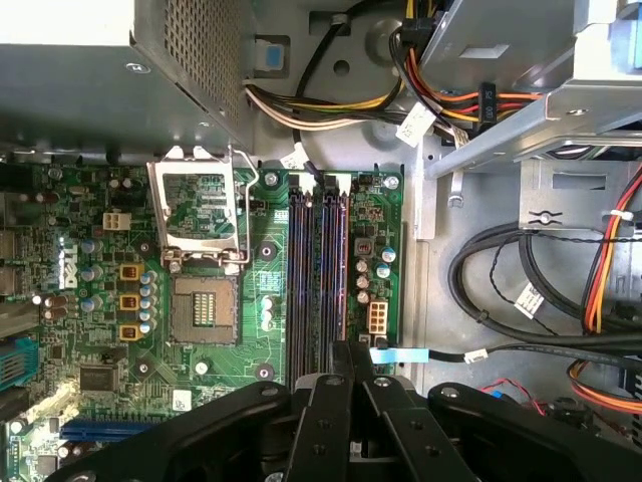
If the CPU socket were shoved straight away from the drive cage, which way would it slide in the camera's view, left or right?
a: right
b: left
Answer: b
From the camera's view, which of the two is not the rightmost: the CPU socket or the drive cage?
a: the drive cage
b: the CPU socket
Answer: b
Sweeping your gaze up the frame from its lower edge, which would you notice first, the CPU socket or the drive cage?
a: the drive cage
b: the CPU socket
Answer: b
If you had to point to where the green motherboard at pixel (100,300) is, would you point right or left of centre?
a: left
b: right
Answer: a
